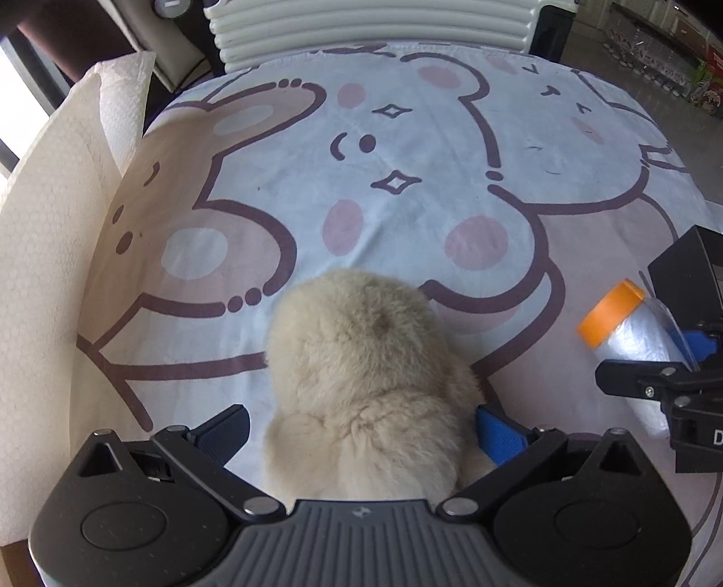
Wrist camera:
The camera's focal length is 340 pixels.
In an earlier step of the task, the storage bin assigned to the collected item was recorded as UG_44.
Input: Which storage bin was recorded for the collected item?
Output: Storage bin UG_44.
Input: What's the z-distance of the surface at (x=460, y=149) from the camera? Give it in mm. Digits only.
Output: 249
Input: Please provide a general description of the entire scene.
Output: A fluffy beige plush item rests between the jaws of a black gripper, on fabric printed with cartoon animal faces. To the right, part of another black mechanical device appears beside a clear and silvery item with an orange end. A white ribbed panel stands at the far edge of the fabric, and a pale textured covering is visible on the left.
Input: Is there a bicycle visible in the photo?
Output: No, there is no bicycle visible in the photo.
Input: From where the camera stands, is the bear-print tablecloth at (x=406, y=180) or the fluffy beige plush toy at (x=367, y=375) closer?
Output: fluffy beige plush toy
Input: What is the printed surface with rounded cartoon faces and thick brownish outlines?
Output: It is a piece of fabric decorated with cartoon animals.
